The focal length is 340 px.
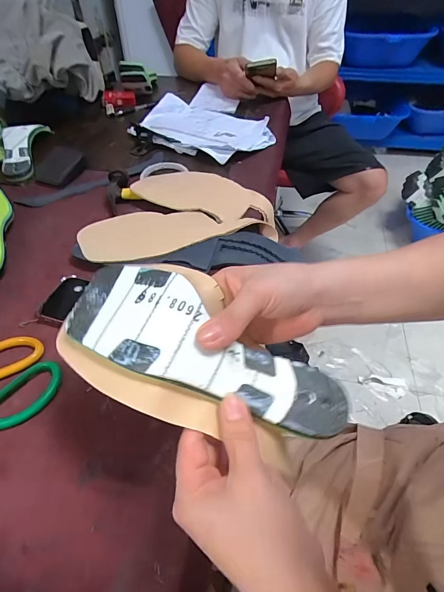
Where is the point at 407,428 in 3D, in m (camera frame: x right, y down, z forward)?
(0.210, 0.150, 0.388)

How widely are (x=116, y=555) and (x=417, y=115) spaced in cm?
234.2

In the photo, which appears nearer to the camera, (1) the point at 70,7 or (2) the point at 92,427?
(2) the point at 92,427

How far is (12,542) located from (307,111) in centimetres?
137.0

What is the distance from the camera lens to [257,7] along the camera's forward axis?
3.335ft

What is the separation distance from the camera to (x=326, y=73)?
1.095 metres

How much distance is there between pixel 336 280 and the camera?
0.277 metres

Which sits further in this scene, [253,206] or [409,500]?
[253,206]

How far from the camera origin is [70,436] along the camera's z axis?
31.9 centimetres

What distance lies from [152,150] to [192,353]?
63.0cm

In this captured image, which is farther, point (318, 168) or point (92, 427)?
point (318, 168)

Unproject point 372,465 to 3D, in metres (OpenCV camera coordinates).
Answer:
(0.171, 0.194, 0.391)

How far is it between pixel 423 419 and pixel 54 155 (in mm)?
1198

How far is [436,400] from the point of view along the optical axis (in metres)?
1.057

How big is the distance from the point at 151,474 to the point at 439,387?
1.111m

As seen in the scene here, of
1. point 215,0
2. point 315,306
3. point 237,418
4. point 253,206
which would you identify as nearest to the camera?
point 237,418

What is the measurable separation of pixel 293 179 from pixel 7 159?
86.7 centimetres

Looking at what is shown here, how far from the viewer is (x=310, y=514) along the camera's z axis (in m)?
0.329

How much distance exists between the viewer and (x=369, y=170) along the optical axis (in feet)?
3.639

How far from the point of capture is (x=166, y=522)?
28.4cm

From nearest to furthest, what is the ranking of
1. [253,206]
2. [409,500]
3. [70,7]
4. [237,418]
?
[237,418], [409,500], [253,206], [70,7]

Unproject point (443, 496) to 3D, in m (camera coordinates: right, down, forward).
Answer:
(0.180, 0.163, 0.278)

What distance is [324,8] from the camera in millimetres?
1035
